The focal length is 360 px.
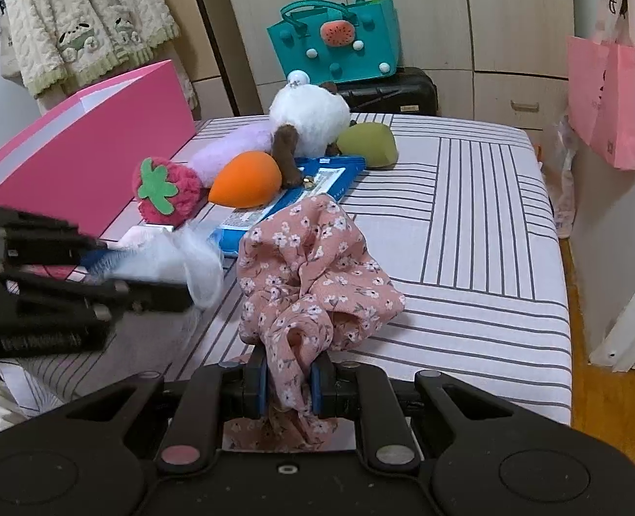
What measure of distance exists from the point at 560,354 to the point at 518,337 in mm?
28

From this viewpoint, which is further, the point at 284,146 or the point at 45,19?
the point at 45,19

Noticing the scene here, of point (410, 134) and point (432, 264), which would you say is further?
point (410, 134)

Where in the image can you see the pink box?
(97, 144)

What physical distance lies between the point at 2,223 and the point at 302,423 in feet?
0.62

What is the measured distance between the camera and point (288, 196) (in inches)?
10.47

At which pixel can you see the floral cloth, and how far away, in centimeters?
(317, 271), 13.9 centimeters

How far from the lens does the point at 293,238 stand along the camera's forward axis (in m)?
0.14

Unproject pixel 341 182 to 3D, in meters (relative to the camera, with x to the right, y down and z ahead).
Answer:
(0.019, -0.057, 0.275)

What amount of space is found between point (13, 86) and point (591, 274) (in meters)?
2.25

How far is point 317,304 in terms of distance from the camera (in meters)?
0.13

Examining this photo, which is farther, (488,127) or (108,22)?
(108,22)

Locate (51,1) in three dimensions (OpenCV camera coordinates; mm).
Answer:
(-742, -762, 636)

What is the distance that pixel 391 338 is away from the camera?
0.19 meters

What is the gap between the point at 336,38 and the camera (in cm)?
76.8

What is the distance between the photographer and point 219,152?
307 mm

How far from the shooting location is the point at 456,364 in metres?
0.17

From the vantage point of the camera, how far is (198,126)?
1.554ft

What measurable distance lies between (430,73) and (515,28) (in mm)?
321

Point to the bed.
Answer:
(478, 222)
